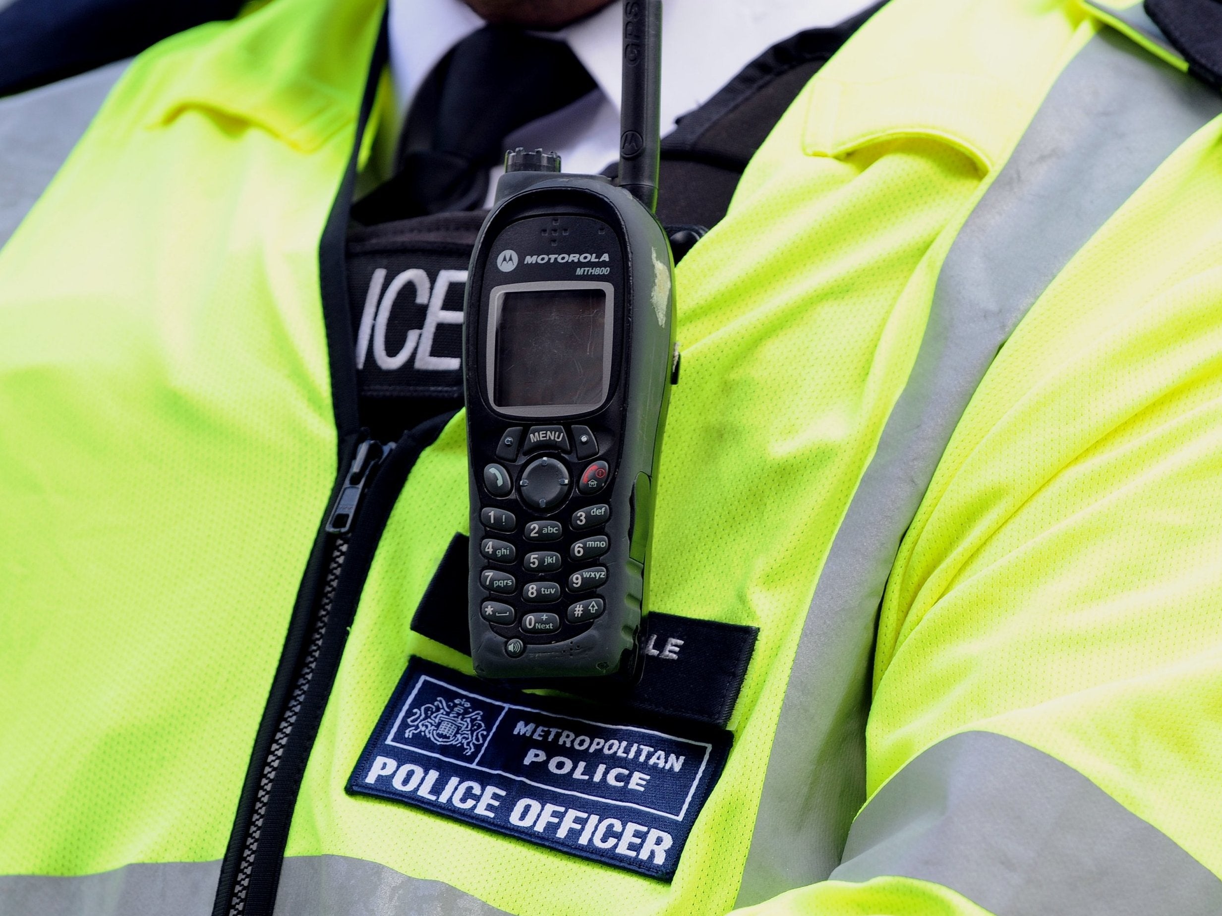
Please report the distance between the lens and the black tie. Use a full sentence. The distance between the lens and the black tie is 64.8 cm.
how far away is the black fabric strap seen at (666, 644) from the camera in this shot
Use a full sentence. The black fabric strap seen at (666, 644) is at a depth of 49.0 cm.
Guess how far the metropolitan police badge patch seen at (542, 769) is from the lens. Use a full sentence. The range from the camera to the metropolitan police badge patch seen at (542, 769) is 48.3 cm.
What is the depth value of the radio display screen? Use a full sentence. From the lens, the radio display screen is about 48.7 cm away.
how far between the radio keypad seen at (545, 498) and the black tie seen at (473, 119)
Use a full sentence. Measured in 3D, the distance from the radio keypad seen at (545, 498) to the black tie seen at (473, 119) is 21.7 cm.
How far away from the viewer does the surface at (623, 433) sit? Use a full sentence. In this image, the depth of the surface at (623, 433) is roughly 47.5 cm.
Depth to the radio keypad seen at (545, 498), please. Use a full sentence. Along the camera's viewing axis, the radio keypad seen at (545, 498) is 47.9 cm out.
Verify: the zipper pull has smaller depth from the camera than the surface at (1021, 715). no
